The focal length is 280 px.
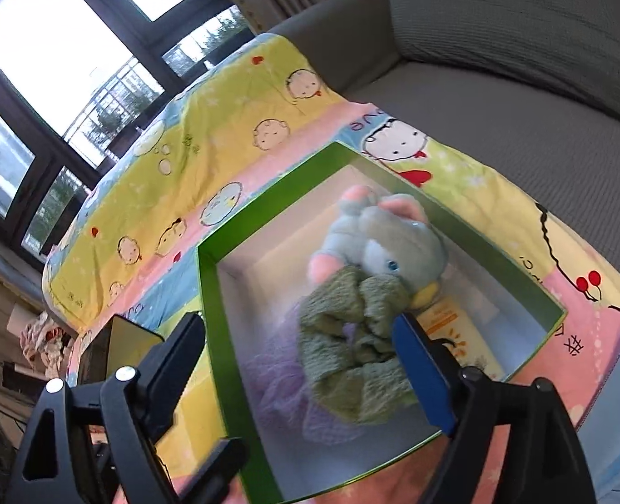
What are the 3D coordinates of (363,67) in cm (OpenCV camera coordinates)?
(12.6, -42.1, 53.1)

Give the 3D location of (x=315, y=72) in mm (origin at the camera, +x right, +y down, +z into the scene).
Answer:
(14, -383, 509)

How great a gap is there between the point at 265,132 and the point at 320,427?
0.531m

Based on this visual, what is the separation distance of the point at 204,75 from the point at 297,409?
684 millimetres

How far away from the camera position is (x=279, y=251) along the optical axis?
1.092 ft

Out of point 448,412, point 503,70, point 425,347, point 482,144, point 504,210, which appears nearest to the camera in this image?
point 448,412

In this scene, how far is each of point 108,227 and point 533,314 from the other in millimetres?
765

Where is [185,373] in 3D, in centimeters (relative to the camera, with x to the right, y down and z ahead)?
(-4.3, 4.3, 8.5)

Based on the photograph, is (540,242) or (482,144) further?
(482,144)

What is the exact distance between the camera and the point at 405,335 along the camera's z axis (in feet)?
0.334

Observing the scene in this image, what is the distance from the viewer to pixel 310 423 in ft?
0.541

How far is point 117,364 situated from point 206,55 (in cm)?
126.4

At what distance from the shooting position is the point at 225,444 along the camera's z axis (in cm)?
9.9

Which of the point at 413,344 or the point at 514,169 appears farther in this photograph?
the point at 514,169

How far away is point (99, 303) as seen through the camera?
609 mm

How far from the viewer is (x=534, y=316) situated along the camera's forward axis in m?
0.127

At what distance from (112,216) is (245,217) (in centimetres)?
47.4

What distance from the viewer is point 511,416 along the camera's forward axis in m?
0.057

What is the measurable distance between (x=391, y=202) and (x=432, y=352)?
13.6 cm

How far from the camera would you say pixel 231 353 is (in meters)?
0.220

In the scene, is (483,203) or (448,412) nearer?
(448,412)

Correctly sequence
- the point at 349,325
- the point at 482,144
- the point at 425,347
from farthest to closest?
the point at 482,144 > the point at 349,325 > the point at 425,347

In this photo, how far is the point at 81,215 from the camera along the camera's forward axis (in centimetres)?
57.5
